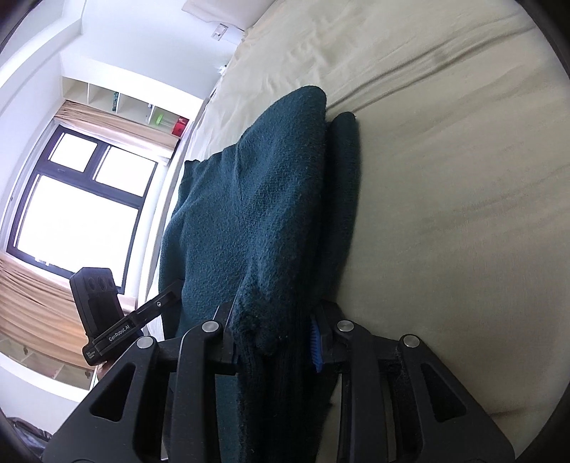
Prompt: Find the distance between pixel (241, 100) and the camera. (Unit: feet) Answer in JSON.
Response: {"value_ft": 1.0}

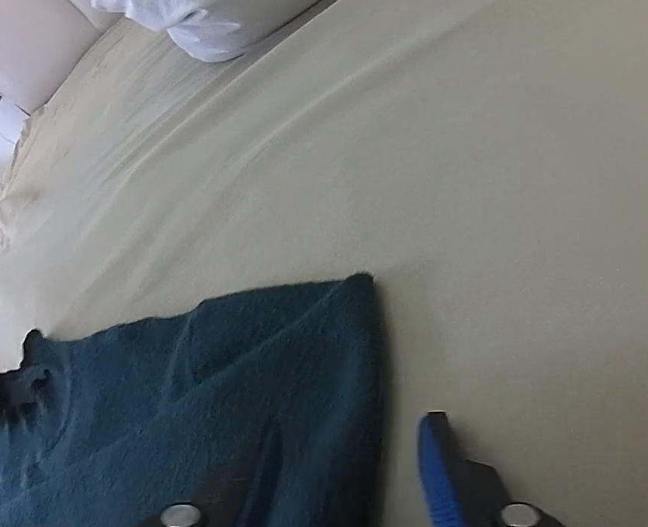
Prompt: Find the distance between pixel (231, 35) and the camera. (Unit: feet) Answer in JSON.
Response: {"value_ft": 1.0}

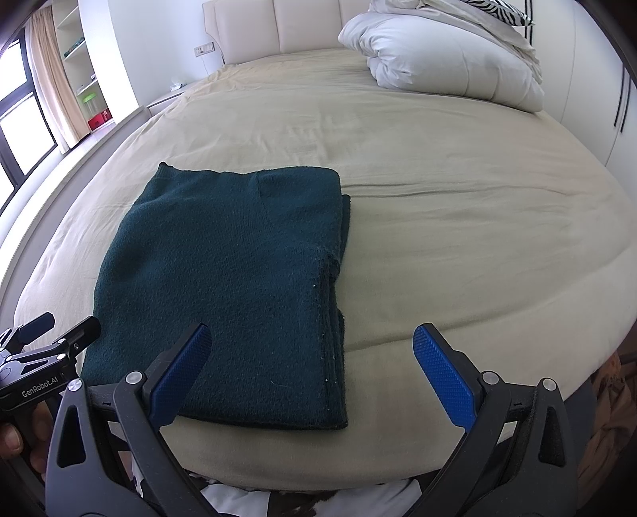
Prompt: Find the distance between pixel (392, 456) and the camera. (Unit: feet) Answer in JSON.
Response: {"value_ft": 0.3}

